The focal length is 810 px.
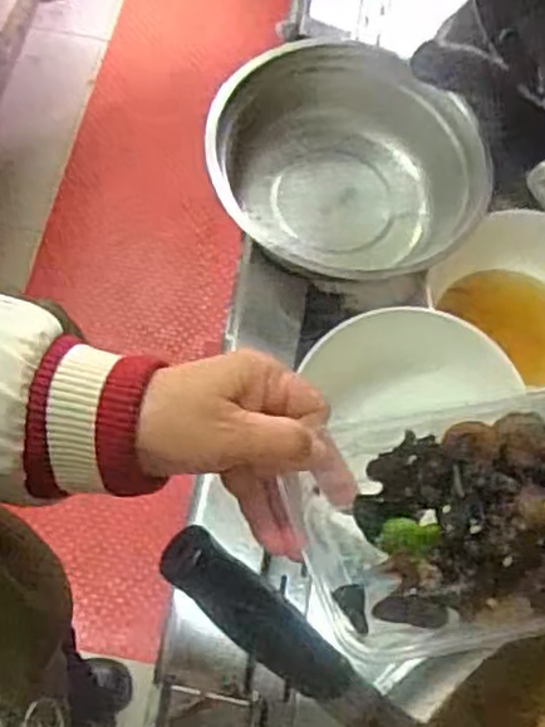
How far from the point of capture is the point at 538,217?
0.787m

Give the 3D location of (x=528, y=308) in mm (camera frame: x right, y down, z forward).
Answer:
(247, -51, 824)

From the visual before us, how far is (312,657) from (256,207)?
1.758ft

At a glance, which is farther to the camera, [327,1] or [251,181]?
[327,1]

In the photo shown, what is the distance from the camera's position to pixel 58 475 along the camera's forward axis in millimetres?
380

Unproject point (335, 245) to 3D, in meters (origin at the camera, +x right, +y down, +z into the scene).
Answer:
(0.061, -0.115, 0.833)

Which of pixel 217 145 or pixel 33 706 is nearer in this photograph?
pixel 33 706

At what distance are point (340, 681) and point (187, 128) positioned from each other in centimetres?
174.3

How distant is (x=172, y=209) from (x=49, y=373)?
1.586 m

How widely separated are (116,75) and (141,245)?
47.3 cm

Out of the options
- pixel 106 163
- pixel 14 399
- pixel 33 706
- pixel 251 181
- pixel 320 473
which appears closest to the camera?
pixel 33 706

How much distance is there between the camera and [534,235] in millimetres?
790

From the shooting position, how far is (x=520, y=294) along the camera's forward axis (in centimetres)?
82.1

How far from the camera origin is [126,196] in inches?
77.72

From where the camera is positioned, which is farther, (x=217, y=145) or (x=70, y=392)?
(x=217, y=145)

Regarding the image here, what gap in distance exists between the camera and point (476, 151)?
858 millimetres

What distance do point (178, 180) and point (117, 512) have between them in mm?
850

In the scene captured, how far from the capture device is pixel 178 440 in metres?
0.359

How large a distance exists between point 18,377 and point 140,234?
160.0 cm

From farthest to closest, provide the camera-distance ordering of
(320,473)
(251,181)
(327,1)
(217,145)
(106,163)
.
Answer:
(106,163) → (327,1) → (251,181) → (217,145) → (320,473)

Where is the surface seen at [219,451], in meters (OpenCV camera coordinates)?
(-0.024, 0.040, 0.365)

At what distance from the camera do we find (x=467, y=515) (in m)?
0.392

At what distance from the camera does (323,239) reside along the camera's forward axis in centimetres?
83.7
